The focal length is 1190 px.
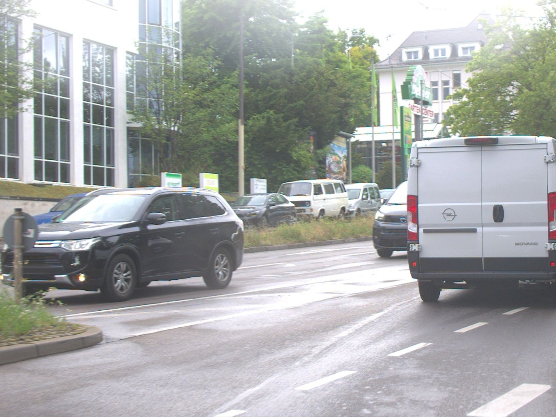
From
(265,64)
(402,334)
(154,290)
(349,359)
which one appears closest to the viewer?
(349,359)

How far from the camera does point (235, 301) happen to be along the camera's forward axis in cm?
1664

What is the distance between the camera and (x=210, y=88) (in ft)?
173

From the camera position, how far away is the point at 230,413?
8.39m

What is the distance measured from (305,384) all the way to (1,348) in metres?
2.99

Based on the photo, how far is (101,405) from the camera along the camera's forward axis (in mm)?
8603

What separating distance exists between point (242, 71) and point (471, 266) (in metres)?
49.4

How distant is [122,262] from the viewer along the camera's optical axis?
16.7 meters

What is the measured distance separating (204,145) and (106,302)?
44112 mm

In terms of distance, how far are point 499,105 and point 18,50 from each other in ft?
90.7

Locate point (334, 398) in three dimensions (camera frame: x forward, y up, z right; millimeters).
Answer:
(8960, -1421, 428)

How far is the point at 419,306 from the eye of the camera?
15880 mm

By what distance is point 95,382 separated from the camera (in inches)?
386

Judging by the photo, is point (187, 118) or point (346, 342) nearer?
point (346, 342)

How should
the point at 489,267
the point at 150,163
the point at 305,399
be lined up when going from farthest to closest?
the point at 150,163
the point at 489,267
the point at 305,399

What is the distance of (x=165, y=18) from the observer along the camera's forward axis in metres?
55.9

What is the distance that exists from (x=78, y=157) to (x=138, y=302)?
31.7 m

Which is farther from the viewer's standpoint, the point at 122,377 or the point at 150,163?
the point at 150,163

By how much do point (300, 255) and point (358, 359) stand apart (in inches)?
715

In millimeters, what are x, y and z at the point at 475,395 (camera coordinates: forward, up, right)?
(9112, -1426, 1512)

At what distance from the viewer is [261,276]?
73.0ft

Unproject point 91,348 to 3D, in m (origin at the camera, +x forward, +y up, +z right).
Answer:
(11.58, -1.35, -1.81)

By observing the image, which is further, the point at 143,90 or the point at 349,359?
the point at 143,90
